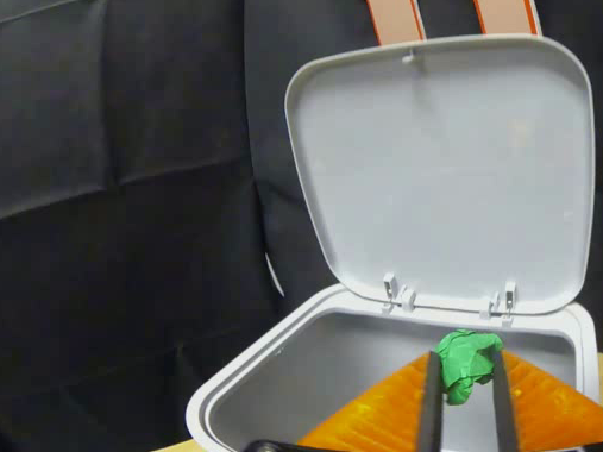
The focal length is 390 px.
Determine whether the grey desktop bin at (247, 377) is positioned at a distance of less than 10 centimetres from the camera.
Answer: nope
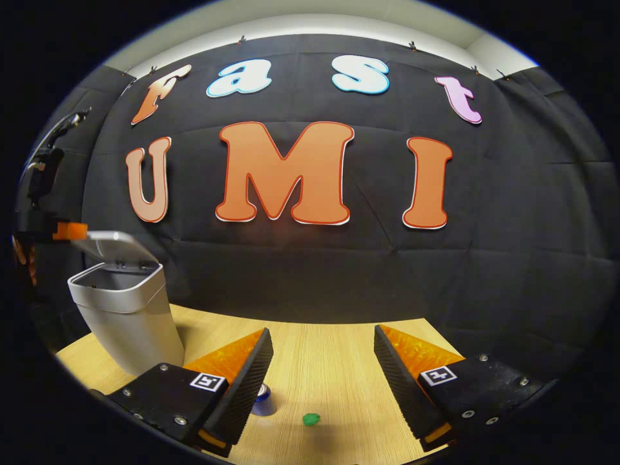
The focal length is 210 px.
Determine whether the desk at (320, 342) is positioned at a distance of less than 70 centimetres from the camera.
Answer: yep
